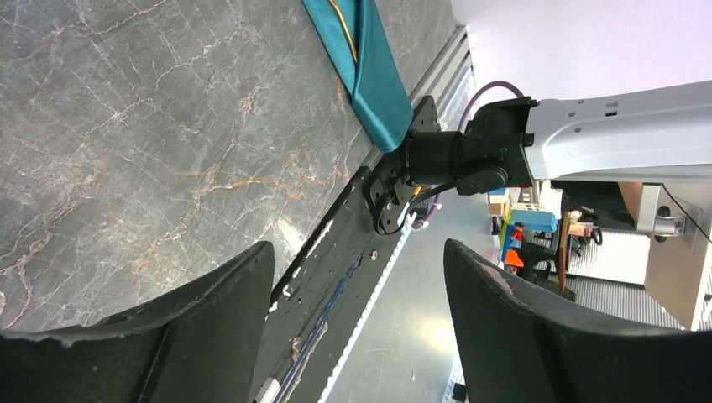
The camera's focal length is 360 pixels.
In camera coordinates, the spot at x=460, y=119 has a depth of 0.603 meters.
From where the picture was taken, the spot at x=140, y=379 is about 0.059 meters away.
Between the spot at x=454, y=300 and the spot at x=96, y=44, the greater distance from the camera belongs to the spot at x=96, y=44.
The spot at x=140, y=379 and the spot at x=120, y=188 are 0.158 meters apart.
Ranking the spot at x=384, y=247 and the spot at x=120, y=188 by depth, the farther comes out as the spot at x=384, y=247.
The z-distance from the camera to the spot at x=167, y=285 is 0.209 meters.
The segment joining the spot at x=96, y=44 and the spot at x=460, y=119 has a length of 0.524 meters.
